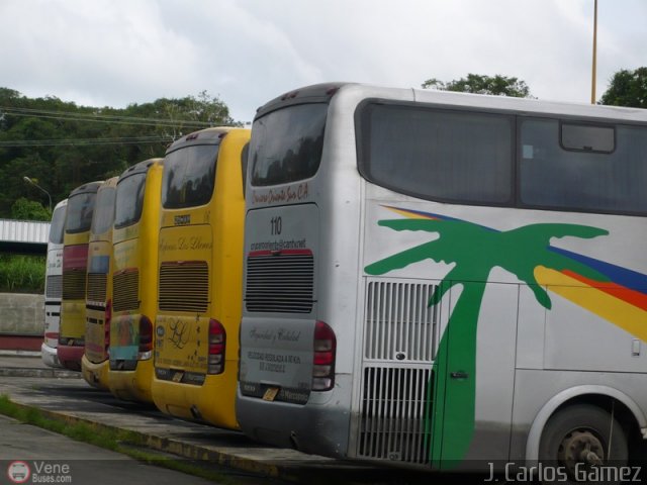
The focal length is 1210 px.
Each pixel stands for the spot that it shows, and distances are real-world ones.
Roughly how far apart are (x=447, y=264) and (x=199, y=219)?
5024 millimetres

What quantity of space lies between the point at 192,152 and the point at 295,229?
4843mm

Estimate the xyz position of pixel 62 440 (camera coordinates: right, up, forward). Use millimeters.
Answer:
(-3266, -2470, 15078)

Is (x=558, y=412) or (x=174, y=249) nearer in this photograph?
(x=558, y=412)

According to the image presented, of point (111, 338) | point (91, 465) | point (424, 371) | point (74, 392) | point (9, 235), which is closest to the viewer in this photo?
point (424, 371)

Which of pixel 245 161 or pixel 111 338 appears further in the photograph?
pixel 111 338

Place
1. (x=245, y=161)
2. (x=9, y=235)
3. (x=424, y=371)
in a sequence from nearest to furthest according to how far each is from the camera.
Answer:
(x=424, y=371) < (x=245, y=161) < (x=9, y=235)

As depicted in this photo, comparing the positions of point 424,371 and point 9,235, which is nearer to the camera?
point 424,371

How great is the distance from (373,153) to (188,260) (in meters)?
5.14

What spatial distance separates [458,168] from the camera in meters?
10.9

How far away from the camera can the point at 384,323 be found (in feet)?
34.6

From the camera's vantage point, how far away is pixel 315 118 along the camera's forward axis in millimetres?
10875

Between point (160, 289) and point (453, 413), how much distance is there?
6.52 metres

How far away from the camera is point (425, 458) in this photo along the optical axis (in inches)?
410

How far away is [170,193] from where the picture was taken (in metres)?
16.0

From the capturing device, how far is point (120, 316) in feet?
61.0

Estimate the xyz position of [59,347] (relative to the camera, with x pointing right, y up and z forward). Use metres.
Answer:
(-5.32, -2.10, 24.27)

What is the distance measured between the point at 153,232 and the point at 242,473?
20.1ft

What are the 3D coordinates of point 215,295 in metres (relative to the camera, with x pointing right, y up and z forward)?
(-1.28, -0.63, 14.34)

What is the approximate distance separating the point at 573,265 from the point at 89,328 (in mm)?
12012

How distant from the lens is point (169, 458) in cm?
1387

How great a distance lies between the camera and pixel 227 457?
522 inches

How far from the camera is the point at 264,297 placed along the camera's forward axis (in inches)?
453
